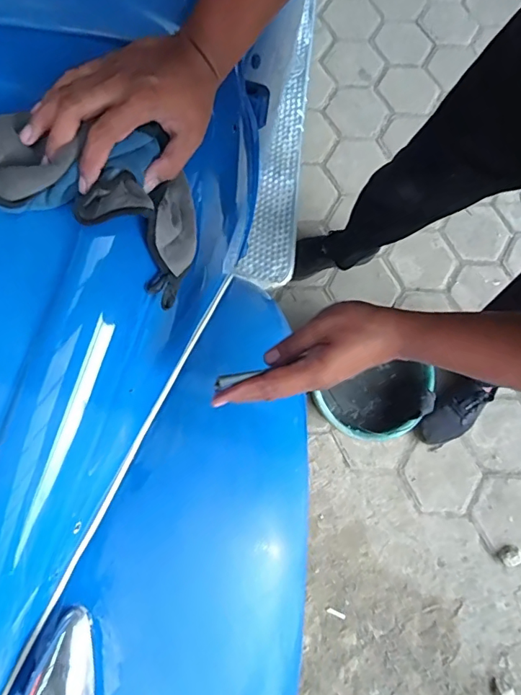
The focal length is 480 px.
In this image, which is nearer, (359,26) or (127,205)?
(127,205)

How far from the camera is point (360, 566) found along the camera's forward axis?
1.245 m

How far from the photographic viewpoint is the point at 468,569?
4.028ft

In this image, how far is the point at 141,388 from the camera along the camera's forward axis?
0.584 m

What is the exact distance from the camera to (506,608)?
1.214m

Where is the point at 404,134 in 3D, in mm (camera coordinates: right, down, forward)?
(450, -667, 1462)

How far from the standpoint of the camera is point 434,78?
4.996 ft

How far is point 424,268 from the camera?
1.399m

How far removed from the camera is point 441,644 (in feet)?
4.002

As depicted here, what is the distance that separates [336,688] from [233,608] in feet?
2.581

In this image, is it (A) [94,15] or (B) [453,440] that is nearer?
(A) [94,15]

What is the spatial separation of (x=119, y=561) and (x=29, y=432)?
19.5 cm

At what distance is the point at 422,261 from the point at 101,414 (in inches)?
44.79

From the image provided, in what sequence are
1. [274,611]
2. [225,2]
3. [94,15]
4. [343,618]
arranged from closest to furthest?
[225,2] < [94,15] < [274,611] < [343,618]

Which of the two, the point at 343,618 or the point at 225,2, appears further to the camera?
the point at 343,618

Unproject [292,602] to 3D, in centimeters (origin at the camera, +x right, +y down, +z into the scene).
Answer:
(4.0, 31.9, 61.4)

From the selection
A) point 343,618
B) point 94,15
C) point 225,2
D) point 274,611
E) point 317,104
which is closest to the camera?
point 225,2

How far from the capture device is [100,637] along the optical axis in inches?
21.36

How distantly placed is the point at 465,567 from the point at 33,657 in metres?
1.055

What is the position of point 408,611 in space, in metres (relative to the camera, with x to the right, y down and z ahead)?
(0.375, 0.667, 1.249)

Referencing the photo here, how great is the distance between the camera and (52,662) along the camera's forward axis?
0.523 m

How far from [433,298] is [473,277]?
0.137 m

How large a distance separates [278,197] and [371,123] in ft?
1.675
